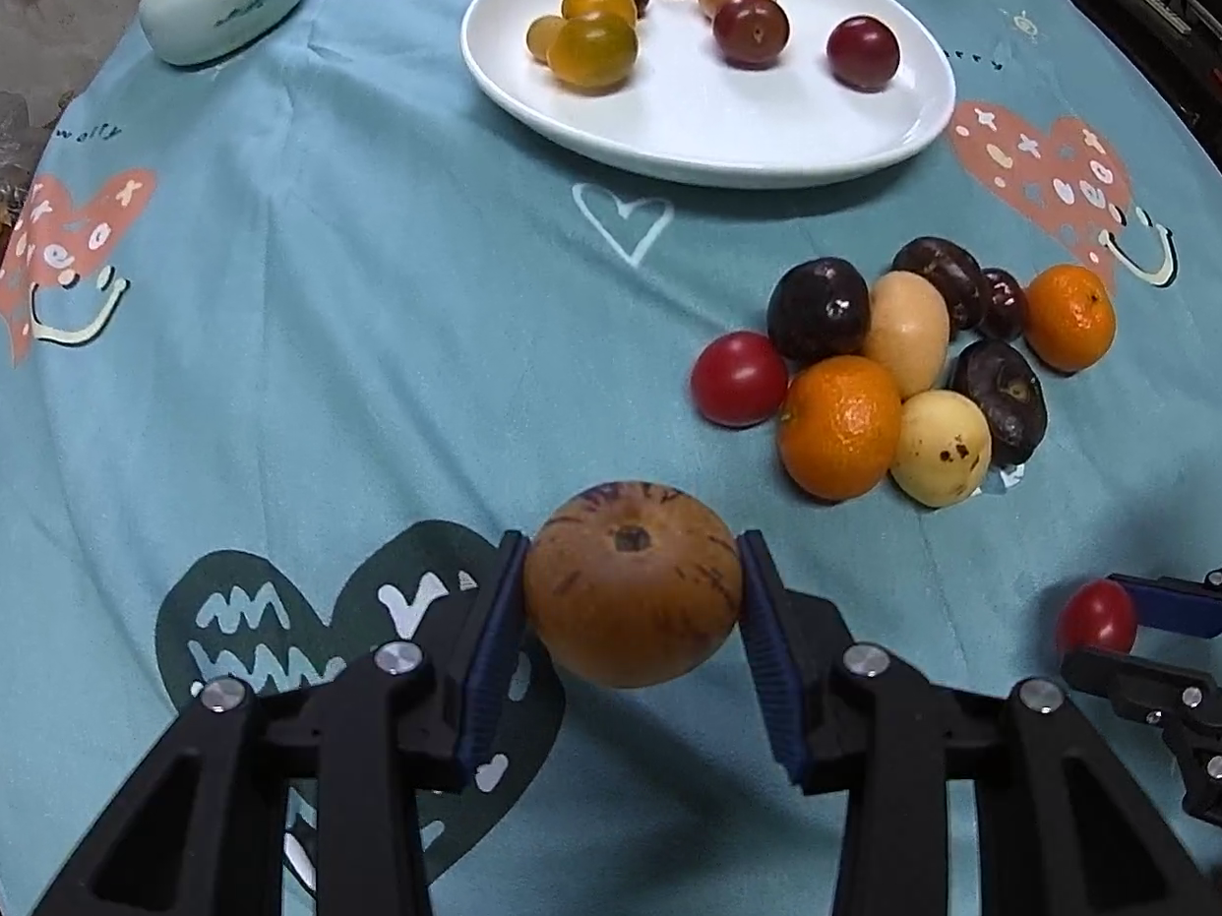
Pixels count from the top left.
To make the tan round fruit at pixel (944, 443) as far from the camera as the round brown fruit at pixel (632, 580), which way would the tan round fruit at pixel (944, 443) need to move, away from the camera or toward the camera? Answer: toward the camera
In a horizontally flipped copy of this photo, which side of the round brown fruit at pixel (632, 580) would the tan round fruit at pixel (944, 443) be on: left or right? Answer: left
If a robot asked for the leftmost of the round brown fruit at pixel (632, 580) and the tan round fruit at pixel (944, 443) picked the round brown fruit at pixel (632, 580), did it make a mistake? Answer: no
